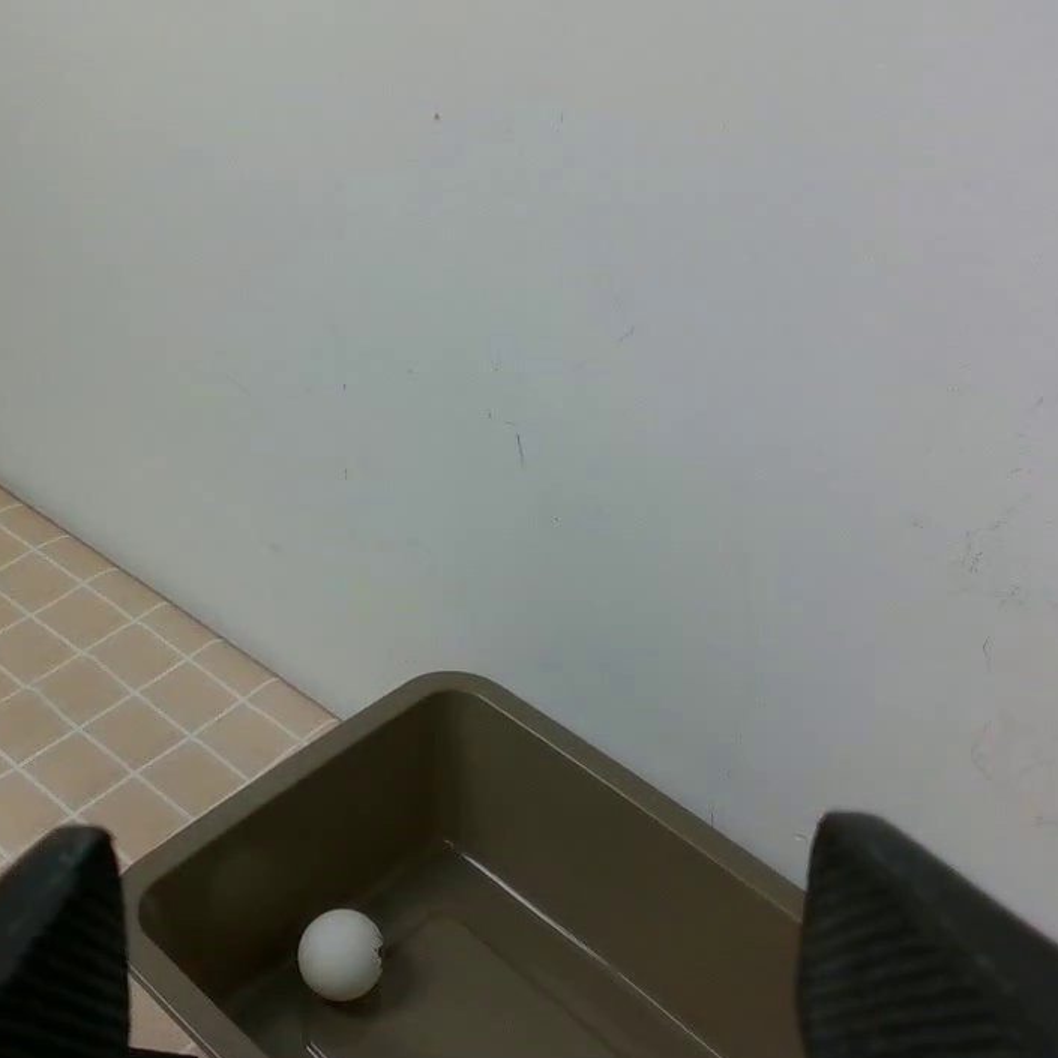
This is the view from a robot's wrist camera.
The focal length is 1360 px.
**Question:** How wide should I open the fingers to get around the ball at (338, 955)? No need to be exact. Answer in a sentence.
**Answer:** The span of the ball at (338, 955) from edge to edge is 4cm.

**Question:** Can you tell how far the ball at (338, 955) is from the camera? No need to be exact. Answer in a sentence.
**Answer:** Measured from the camera, the ball at (338, 955) is 61cm away.

